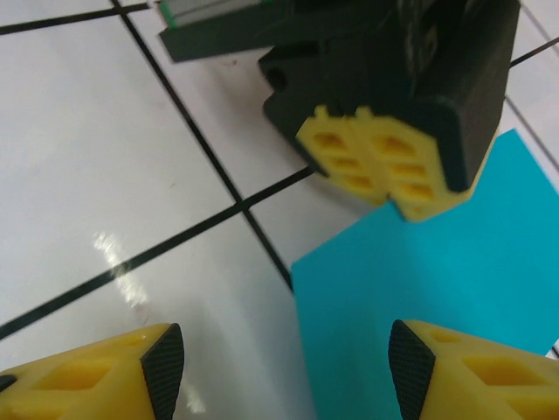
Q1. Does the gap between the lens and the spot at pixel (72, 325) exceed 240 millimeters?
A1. no

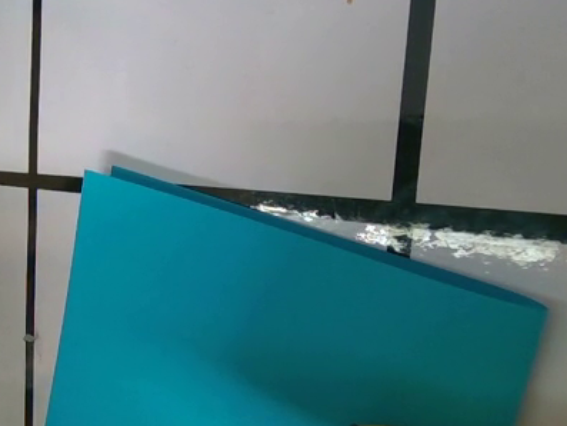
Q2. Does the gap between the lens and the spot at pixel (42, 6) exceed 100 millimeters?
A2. yes

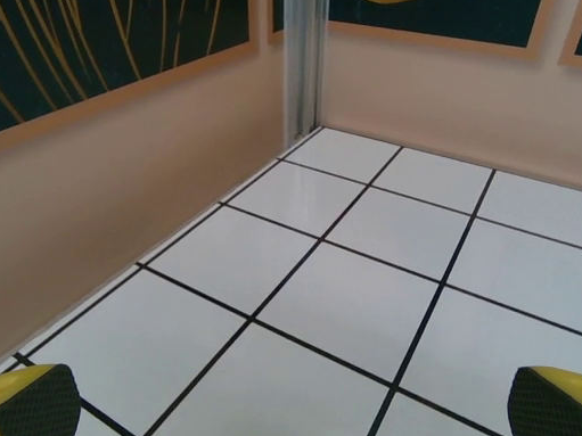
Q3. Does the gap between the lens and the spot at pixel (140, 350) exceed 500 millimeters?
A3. no

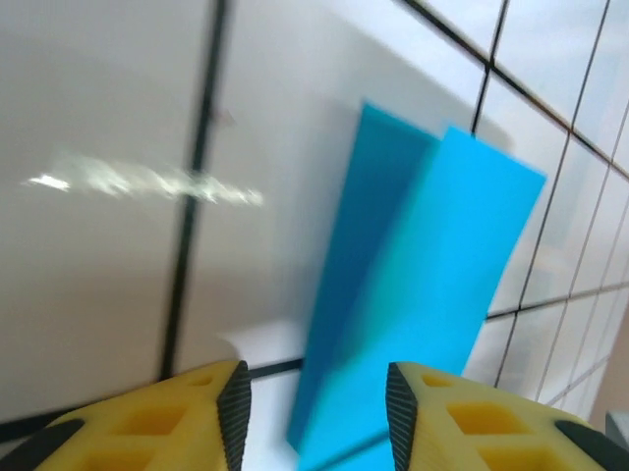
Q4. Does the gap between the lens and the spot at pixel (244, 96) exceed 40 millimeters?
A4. yes

